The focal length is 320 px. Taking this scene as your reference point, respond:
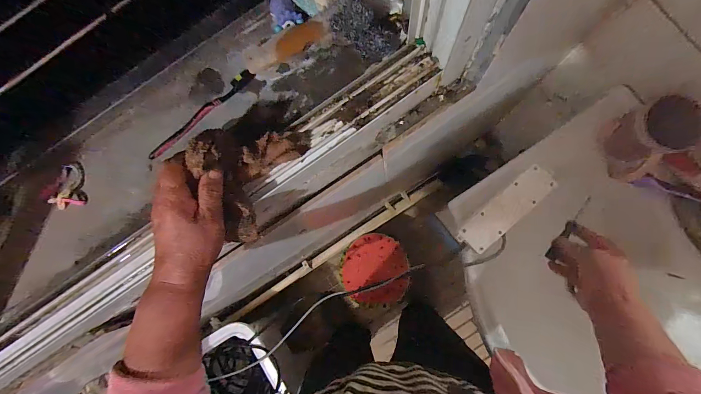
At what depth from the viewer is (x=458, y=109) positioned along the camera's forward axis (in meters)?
0.899

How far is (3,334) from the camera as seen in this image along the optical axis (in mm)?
411

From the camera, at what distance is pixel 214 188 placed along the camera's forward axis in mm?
334

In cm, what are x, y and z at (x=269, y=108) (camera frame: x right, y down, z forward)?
(-10.8, -11.8, 42.2)

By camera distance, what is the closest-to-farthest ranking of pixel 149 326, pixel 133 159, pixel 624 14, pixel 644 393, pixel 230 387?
pixel 149 326 → pixel 644 393 → pixel 133 159 → pixel 624 14 → pixel 230 387

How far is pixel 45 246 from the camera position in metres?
0.427

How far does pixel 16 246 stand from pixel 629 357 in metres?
0.838

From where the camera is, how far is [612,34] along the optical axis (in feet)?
1.692

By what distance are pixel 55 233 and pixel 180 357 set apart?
0.903ft

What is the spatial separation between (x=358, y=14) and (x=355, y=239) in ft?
2.515

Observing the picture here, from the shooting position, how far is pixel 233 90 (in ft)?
1.398

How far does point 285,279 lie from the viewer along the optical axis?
3.375 feet

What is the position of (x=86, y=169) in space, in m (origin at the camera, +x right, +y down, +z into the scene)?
(-0.350, -0.037, 0.419)

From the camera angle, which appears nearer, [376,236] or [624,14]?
[624,14]

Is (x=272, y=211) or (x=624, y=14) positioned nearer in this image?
(x=272, y=211)

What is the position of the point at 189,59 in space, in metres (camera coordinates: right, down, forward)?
(-0.214, -0.183, 0.420)

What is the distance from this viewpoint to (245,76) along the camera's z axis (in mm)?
425

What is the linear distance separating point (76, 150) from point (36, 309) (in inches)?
8.47

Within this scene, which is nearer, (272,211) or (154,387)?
(154,387)

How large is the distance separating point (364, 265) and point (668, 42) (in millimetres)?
875

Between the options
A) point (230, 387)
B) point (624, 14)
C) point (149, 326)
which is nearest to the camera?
point (149, 326)

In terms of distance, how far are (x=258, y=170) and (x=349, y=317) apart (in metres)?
0.908

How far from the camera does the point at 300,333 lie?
3.496 feet
